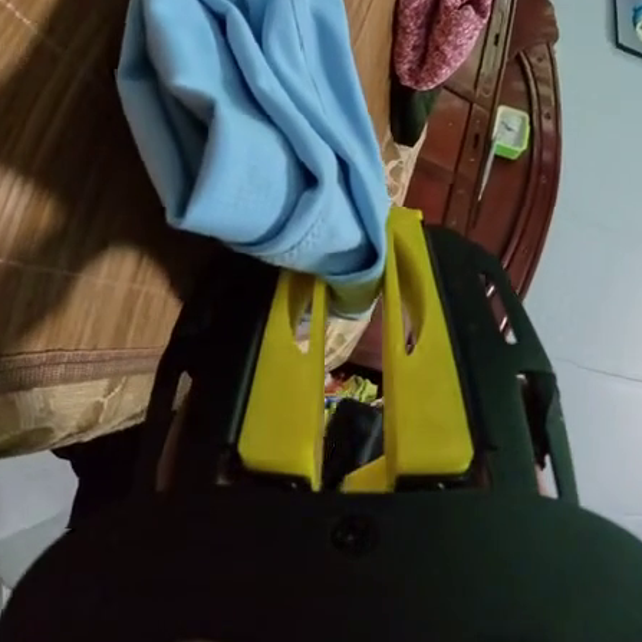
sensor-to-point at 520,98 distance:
1.55m.
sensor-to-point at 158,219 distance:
0.22m.
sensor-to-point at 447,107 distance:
1.40m.
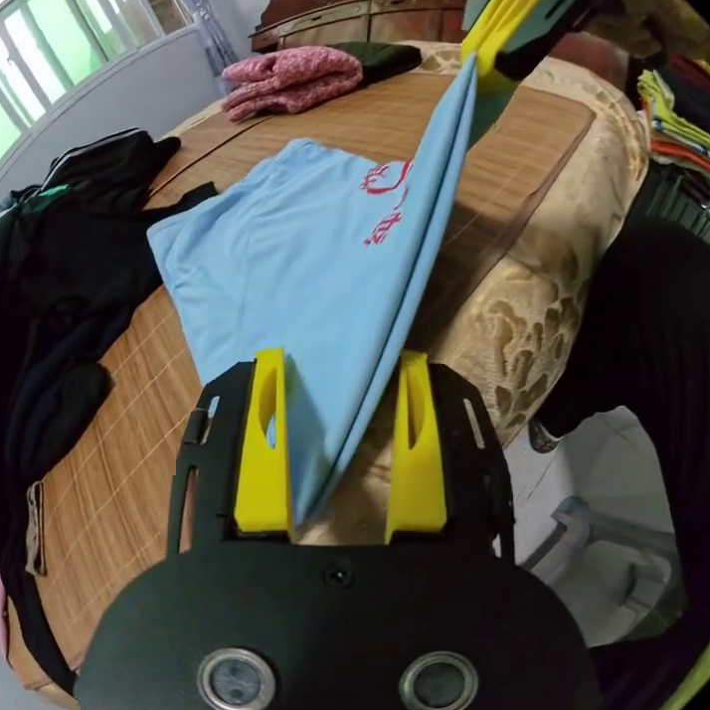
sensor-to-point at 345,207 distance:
0.31m.
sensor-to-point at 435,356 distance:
0.23m.
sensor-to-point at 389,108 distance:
0.53m.
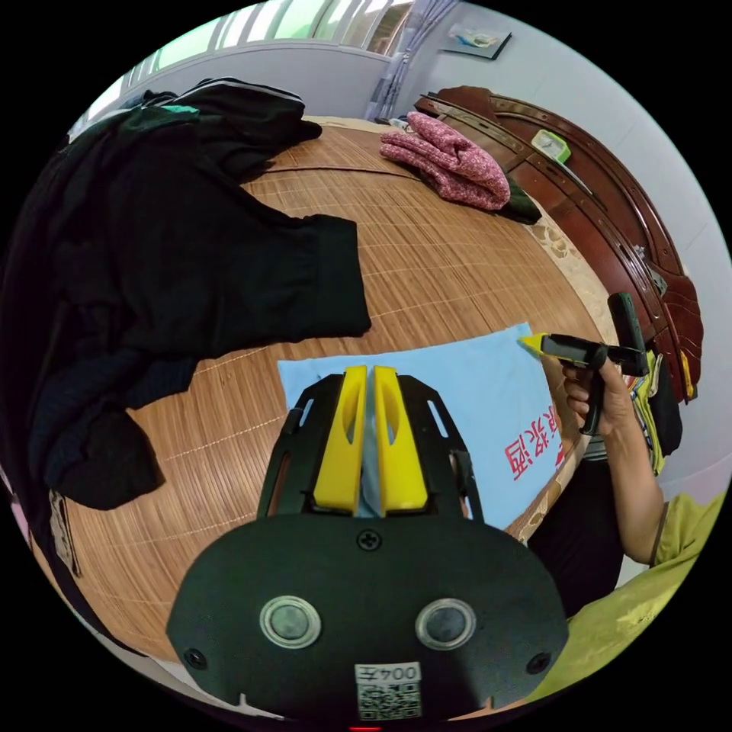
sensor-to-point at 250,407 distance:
0.20m.
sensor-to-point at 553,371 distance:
0.35m.
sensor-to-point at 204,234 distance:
0.19m.
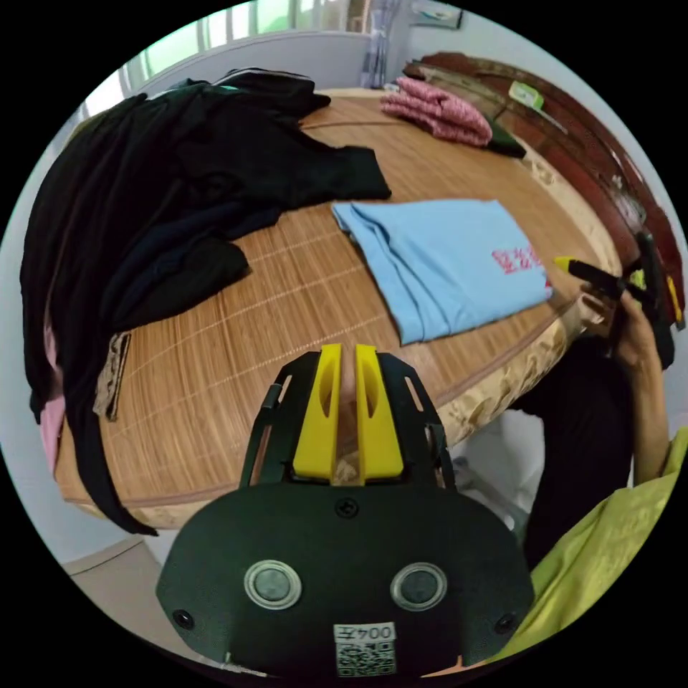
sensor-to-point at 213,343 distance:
0.24m.
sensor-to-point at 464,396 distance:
0.23m.
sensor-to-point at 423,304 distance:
0.24m.
